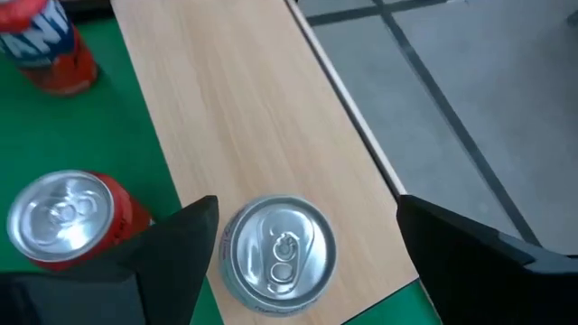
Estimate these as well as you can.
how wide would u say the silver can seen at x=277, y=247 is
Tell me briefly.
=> Looks like 57mm.
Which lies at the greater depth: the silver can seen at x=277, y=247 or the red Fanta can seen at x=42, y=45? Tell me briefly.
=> The red Fanta can.
